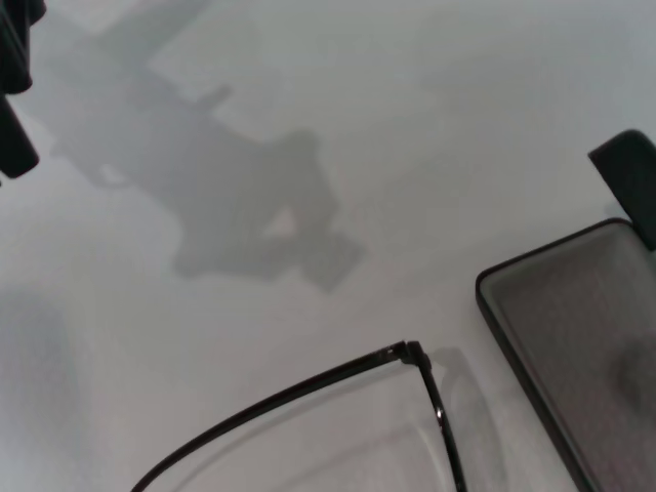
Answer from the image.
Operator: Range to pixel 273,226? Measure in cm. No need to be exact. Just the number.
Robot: 30
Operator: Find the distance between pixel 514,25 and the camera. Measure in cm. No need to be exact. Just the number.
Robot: 32
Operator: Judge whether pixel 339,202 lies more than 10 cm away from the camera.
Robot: Yes.
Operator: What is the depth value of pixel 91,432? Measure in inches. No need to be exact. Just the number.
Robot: 11
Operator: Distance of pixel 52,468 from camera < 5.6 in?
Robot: No.
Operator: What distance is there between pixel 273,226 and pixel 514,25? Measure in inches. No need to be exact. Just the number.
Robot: 6
